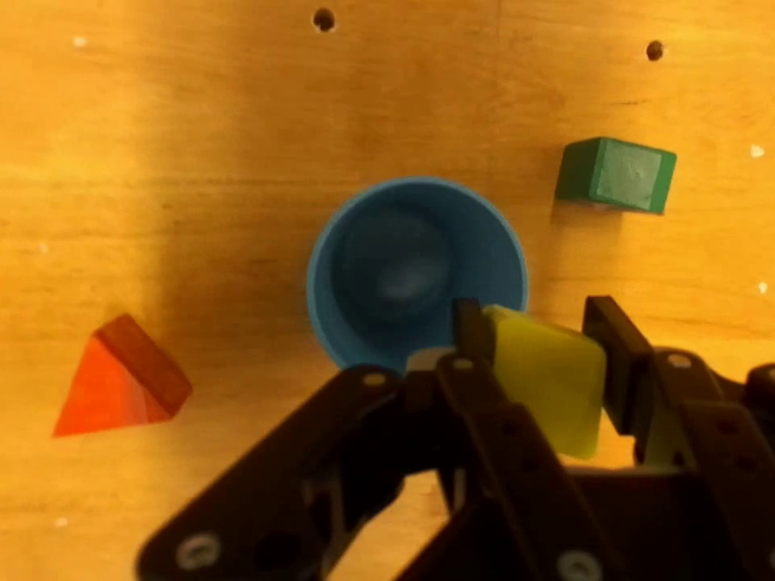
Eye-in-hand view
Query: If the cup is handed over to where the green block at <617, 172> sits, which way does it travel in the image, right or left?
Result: Right
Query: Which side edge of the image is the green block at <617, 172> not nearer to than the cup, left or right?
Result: Left
